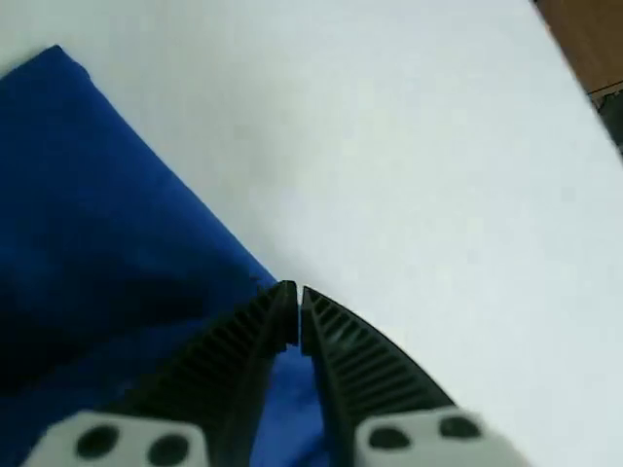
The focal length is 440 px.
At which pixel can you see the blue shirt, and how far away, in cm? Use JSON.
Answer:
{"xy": [98, 213], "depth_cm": 15.1}

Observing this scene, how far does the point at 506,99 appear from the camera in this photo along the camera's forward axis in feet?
0.721

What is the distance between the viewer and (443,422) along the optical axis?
0.077 meters

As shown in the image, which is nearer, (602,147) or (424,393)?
(424,393)

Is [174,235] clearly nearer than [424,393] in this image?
No

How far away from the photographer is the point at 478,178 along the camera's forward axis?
21.0 centimetres

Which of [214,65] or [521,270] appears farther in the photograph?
[521,270]

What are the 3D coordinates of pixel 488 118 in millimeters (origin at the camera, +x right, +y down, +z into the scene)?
(81, -56, 215)

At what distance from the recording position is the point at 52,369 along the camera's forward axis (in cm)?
14.4

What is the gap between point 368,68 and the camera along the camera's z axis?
0.194 metres

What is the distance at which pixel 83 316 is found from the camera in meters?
0.146

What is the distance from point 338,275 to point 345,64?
0.091m

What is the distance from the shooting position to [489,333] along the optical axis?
20.4 centimetres

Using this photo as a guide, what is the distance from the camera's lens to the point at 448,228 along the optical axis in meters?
0.202

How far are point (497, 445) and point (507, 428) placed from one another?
0.153 metres

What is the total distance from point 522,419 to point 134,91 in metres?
0.218

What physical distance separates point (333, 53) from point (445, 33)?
0.062 meters

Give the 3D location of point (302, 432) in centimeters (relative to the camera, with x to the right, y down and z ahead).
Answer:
(-0.7, 7.5, 16.7)
